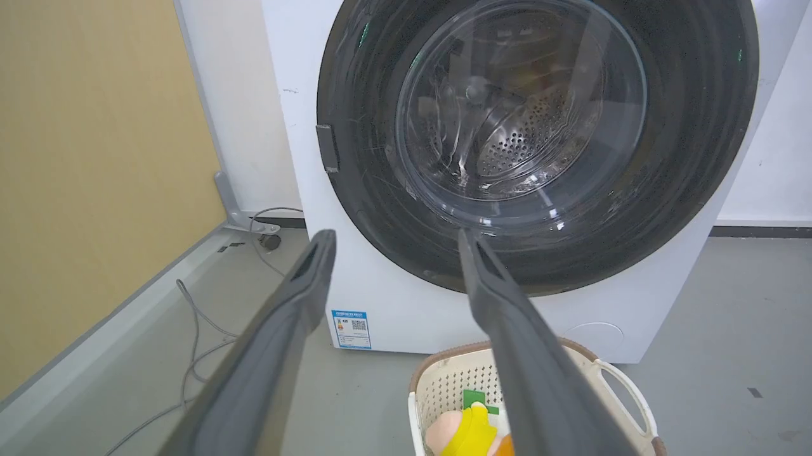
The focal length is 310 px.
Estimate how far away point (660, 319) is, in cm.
52.1
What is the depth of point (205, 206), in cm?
100.6
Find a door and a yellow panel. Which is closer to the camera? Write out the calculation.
Door: pixel (691, 158), depth ≈ 34.9 cm
Yellow panel: pixel (82, 189), depth ≈ 64.6 cm
Depths: 34.9 < 64.6
Closer: door
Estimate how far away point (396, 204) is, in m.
0.449
